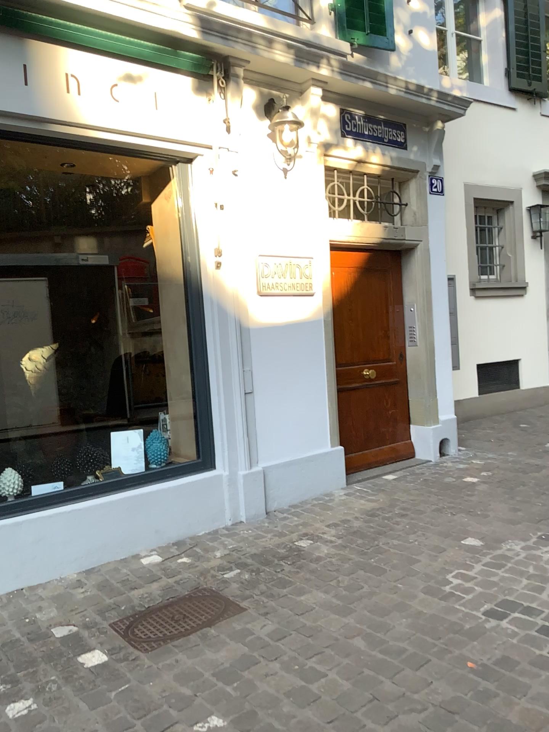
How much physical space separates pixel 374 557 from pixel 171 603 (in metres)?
1.16

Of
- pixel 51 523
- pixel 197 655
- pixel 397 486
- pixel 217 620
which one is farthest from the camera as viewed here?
pixel 397 486

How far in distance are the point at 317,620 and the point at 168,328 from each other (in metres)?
2.43

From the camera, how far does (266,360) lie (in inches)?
162

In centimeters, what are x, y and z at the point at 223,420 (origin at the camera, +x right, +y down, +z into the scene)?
(-33, 40, 396)

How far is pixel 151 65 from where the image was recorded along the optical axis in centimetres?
351

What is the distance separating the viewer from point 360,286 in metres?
4.84

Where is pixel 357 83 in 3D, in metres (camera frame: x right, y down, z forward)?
(0.61, -2.00, 4.44)

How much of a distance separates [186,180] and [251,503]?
2107 mm

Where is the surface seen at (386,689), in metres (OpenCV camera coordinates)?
(0.41, 1.20, 2.21)

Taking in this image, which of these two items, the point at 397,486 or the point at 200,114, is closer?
the point at 200,114

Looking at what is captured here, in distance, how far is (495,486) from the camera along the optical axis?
4.78 metres

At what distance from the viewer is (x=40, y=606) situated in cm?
304

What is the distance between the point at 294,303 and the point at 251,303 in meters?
0.35

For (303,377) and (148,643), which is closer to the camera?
(148,643)

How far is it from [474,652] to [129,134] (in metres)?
3.10

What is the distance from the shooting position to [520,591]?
292cm

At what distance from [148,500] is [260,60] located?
2.76 meters

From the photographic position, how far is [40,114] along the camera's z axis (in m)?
3.16

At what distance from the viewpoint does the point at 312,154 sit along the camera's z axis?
4305 mm

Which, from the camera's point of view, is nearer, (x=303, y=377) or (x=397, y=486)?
(x=303, y=377)

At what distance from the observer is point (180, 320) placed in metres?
4.38

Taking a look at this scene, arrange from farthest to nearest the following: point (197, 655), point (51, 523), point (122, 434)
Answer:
point (122, 434) > point (51, 523) > point (197, 655)
